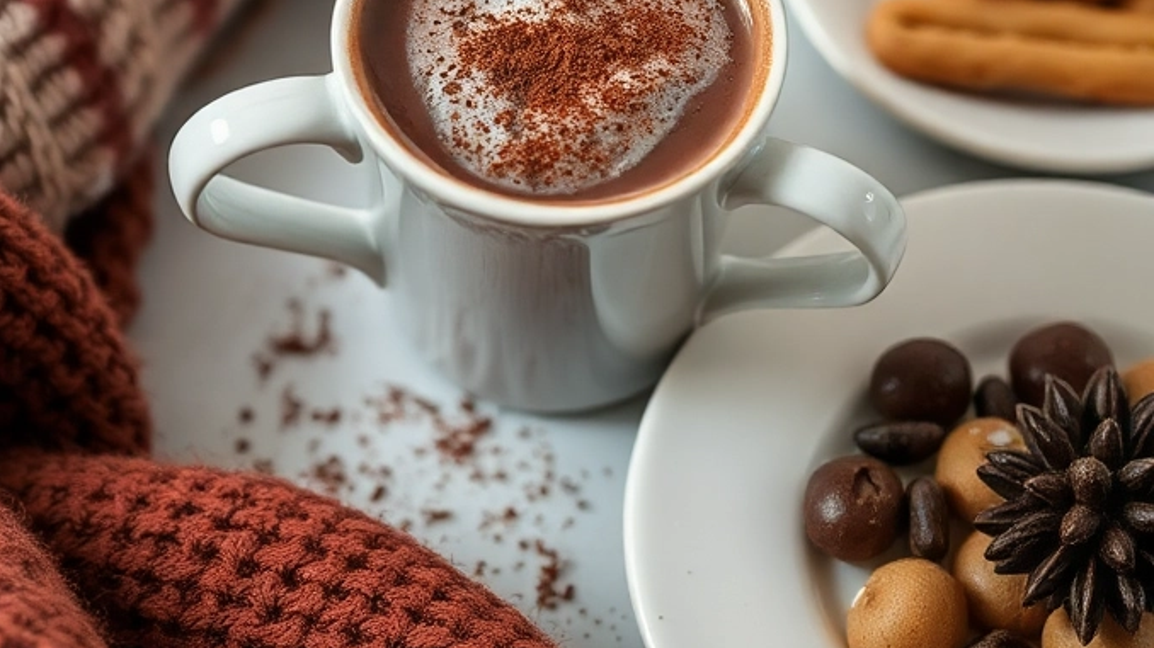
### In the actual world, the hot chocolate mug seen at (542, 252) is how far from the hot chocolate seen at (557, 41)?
As the crow flies, the hot chocolate mug seen at (542, 252) to the hot chocolate seen at (557, 41) is 35 millimetres.

